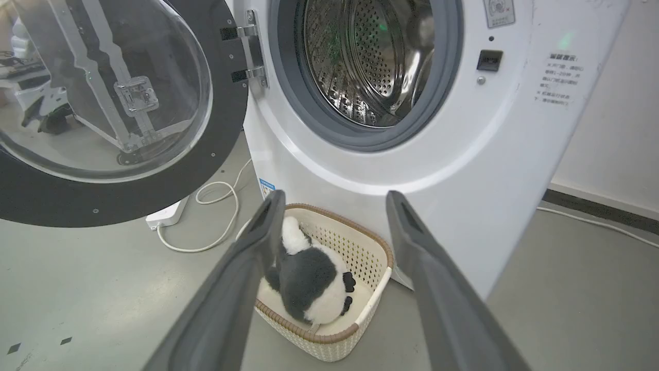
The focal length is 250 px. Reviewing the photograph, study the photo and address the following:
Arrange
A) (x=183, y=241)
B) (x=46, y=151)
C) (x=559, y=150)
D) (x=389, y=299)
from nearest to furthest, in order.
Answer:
1. (x=559, y=150)
2. (x=46, y=151)
3. (x=389, y=299)
4. (x=183, y=241)

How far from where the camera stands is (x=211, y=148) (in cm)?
52.2

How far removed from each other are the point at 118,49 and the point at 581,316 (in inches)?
38.16

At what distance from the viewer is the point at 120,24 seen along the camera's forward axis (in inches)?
14.12

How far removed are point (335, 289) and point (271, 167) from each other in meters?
0.343

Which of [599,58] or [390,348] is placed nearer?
[599,58]

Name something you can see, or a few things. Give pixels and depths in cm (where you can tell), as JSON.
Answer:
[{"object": "white power strip", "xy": [167, 216]}, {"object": "door", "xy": [221, 154], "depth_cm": 54.0}, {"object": "steel drum", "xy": [370, 57]}]

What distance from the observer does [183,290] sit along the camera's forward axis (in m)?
0.620

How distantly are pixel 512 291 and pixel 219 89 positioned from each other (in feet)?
2.456

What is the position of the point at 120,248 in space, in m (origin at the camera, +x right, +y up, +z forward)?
(-0.625, -0.199, 0.756)

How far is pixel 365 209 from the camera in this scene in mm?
498

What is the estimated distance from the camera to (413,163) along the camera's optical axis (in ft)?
1.315

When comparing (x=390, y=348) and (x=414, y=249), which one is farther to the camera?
(x=390, y=348)

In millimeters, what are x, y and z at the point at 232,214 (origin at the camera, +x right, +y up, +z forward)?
(-308, -105, 834)

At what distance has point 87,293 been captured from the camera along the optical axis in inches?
24.73

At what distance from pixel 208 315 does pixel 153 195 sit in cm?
52.3

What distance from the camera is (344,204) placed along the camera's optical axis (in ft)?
1.757

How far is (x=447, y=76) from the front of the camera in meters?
0.312
